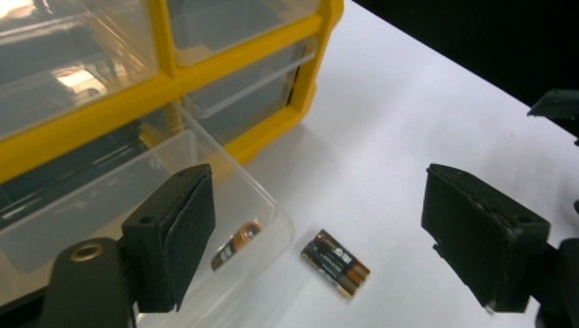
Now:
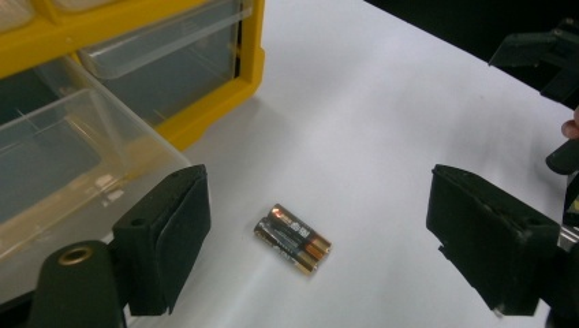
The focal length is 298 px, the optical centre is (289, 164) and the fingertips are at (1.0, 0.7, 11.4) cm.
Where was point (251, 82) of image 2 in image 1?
[301, 112]
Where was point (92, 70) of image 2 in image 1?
[190, 111]
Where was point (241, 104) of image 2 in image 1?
[288, 130]
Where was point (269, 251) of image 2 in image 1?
[314, 273]
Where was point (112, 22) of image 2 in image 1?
[211, 72]
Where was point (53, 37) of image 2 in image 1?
[168, 87]
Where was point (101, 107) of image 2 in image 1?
[194, 143]
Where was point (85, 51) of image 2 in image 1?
[187, 96]
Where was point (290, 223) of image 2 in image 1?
[334, 248]
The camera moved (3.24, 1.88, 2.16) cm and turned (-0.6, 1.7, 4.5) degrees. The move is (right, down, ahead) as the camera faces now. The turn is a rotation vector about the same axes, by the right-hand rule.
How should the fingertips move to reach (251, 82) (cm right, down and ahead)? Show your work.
Same point in image 1: (301, 112)
Lens distortion: small
Corrected for the turn = (301, 112) rotated by (0.6, -1.7, -4.5) degrees = (288, 108)
Parallax in x = 288 - 251 = 37 px
Pixels from centre = 288 - 289 = -1 px
Depth = (focal length · move right - pixels from centre · move ahead) / parallax = (298 · 3.24 - (-1) · 2.16) / 37 = (965.52 - (-2.16)) / 37 = 967.68 / 37 = 26.2 cm
Right of the camera = (x - centre x) · depth / focal length = (251 - 289) · 26.2 / 298 = -3.3 cm
Down from the camera = (y - centre y) · depth / focal length = (82 - 164) · 26.2 / 298 = -7.2 cm
From the fingertips = (right, down, depth) - fingertips = (-3.3, -7.2, 26.2) - (1.0, 0.7, 11.4) = (-4.3, -7.9, 14.8) cm
Between the fingers? no
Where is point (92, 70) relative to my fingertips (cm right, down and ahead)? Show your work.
Same point in image 1: (190, 111)
Lens distortion: small
Corrected for the turn = (190, 111) rotated by (0.6, -1.7, -4.5) degrees = (176, 116)
Parallax in x = 176 - 92 = 84 px
Pixels from centre = 176 - 289 = -113 px
Depth = (focal length · move right - pixels from centre · move ahead) / parallax = (298 · 3.24 - (-113) · 2.16) / 84 = (965.52 - (-244.08)) / 84 = 1209.6 / 84 = 14.4 cm
Right of the camera ≈ -9.7 cm
Down from the camera ≈ -4.6 cm
From the fingertips = (right, down, depth) - fingertips = (-9.7, -4.6, 14.4) - (1.0, 0.7, 11.4) = (-10.7, -5.3, 3.0) cm
Between the fingers? no
